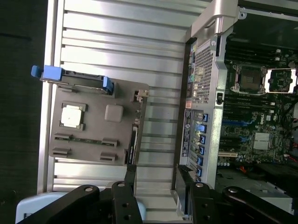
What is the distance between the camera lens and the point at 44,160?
44.6 centimetres

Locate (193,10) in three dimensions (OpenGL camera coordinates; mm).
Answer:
(117, 268, -468)

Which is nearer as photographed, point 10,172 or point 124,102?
point 124,102

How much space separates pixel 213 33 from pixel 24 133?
4.516 ft

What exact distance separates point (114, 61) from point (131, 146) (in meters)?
0.214

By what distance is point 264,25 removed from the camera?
36.6 cm

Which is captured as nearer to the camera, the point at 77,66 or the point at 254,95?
the point at 77,66

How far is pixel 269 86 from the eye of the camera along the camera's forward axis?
0.477 m

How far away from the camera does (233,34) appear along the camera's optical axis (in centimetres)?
43.1

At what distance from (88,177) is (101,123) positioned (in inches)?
5.53

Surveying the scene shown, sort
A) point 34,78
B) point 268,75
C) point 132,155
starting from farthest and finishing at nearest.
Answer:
point 34,78
point 268,75
point 132,155

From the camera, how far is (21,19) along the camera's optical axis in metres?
1.218

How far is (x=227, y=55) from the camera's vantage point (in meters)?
0.464

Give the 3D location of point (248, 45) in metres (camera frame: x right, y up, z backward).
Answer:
(0.258, 0.178, -0.467)

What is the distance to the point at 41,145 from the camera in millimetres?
444

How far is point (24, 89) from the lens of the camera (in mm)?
1242

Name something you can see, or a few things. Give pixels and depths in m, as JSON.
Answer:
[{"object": "gpu", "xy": [133, 142], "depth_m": 0.388}]

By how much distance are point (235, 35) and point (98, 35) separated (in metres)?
0.333
